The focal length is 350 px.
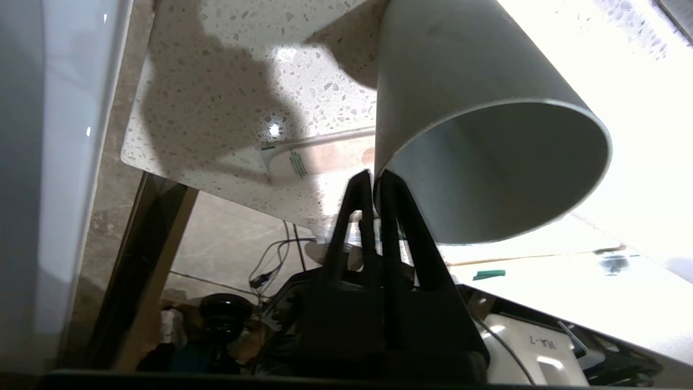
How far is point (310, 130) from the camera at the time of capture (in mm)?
240

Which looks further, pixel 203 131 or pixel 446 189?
pixel 203 131

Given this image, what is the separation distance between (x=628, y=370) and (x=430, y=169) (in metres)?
0.823

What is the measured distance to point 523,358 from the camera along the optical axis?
49.6 cm

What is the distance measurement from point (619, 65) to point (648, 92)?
0.038 m

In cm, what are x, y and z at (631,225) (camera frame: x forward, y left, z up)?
(33.2, -27.1, -2.9)

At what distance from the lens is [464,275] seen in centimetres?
36.2

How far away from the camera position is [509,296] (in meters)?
0.408

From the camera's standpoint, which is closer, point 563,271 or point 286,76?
point 286,76

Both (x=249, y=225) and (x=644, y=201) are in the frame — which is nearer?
(x=644, y=201)

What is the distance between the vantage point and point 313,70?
0.689 feet

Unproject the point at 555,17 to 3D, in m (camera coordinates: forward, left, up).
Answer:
(0.195, -0.117, 0.099)

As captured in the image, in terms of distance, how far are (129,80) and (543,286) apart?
0.432 metres

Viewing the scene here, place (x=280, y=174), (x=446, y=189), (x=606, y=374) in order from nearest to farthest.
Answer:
(x=446, y=189) → (x=280, y=174) → (x=606, y=374)

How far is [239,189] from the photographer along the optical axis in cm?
27.4

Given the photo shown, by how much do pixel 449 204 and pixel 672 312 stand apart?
51.5cm

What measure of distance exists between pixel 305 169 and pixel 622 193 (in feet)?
0.891

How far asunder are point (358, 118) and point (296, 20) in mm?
71

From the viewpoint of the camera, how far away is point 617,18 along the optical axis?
19.8cm

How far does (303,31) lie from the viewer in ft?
0.636

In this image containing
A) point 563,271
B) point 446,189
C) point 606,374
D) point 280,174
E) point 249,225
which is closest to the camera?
point 446,189

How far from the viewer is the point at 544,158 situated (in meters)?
0.142

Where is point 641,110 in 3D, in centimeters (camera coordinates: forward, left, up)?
(24.4, -20.6, 5.9)
